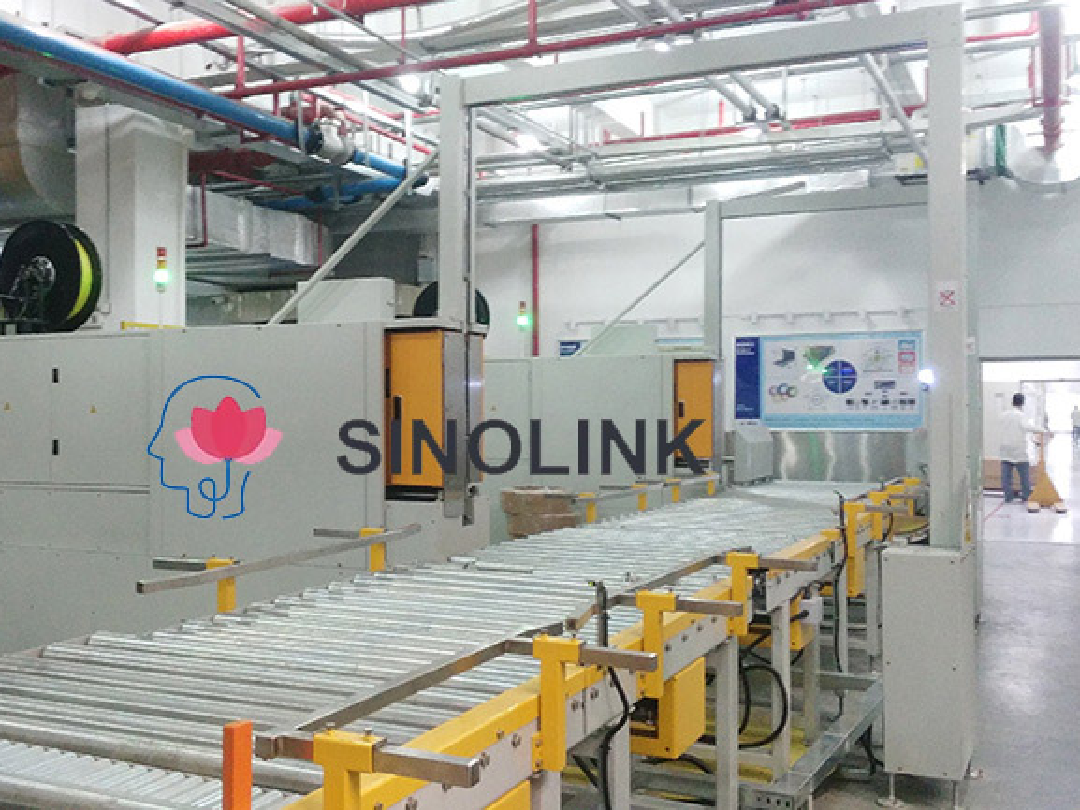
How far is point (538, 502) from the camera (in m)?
6.72
